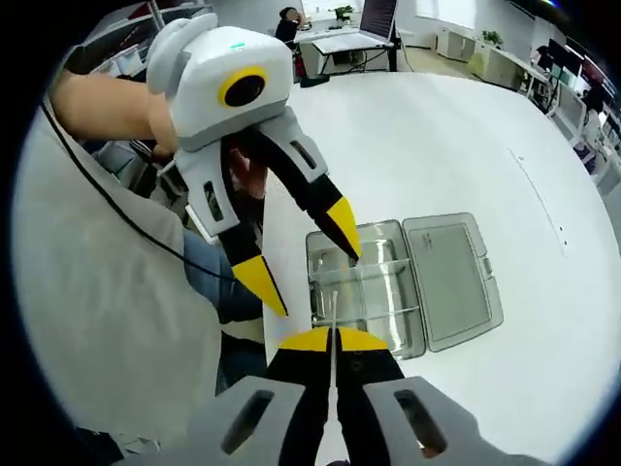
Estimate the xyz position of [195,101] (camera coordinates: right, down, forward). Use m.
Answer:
(-0.062, -0.063, 0.066)

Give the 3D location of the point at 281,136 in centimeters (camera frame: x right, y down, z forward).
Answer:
(-3.1, -7.0, 13.1)

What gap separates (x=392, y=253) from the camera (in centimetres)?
26.7

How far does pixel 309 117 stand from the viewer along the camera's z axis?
44.4 centimetres

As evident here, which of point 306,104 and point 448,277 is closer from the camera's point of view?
point 448,277

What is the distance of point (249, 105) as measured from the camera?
3.65 inches

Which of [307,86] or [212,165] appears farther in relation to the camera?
[307,86]

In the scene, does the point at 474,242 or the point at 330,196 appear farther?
the point at 474,242

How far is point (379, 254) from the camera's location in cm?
27.0

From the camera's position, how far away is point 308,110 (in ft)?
1.519

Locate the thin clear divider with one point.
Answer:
(333, 320)

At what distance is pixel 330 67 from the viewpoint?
6.370 feet

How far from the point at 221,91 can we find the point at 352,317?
255 mm

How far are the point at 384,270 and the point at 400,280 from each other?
2.6 cm

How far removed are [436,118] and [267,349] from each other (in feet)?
1.892

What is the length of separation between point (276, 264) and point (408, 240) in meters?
0.186

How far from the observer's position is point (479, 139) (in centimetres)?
34.1

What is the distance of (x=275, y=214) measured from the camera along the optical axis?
328 millimetres
